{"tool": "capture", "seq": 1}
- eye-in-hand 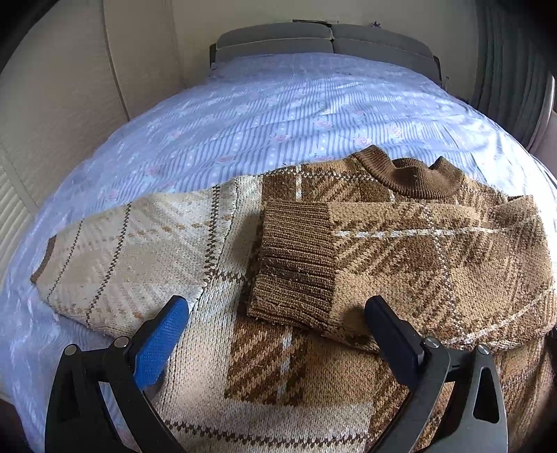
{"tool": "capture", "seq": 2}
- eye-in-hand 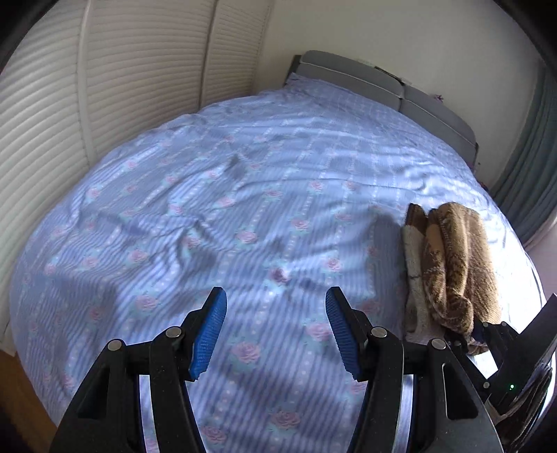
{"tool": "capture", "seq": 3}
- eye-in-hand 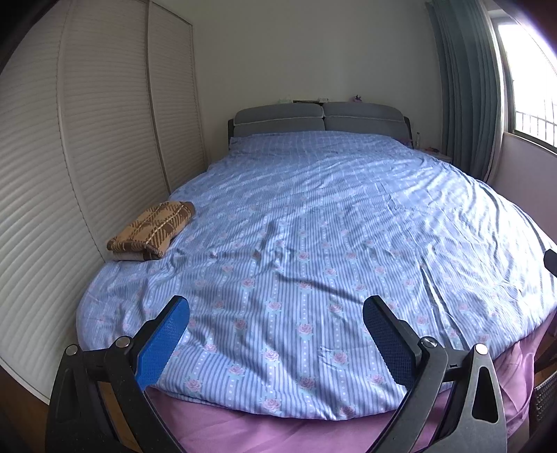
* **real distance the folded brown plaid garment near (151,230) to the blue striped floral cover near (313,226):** 415 millimeters
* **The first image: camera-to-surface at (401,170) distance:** 170 millimeters
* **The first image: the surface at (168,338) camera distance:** 83 millimeters
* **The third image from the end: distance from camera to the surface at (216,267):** 132 millimeters
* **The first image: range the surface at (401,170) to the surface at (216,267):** 182 millimeters
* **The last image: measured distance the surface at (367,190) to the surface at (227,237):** 487 millimeters
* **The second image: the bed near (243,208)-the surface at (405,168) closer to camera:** The bed near (243,208)
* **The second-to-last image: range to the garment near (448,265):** 194 millimeters
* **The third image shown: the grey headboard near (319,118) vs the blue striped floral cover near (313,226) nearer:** The blue striped floral cover
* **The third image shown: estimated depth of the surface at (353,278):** 379 millimeters
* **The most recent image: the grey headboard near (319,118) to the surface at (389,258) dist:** 1872 millimeters
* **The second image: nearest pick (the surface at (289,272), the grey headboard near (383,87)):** The surface at (289,272)
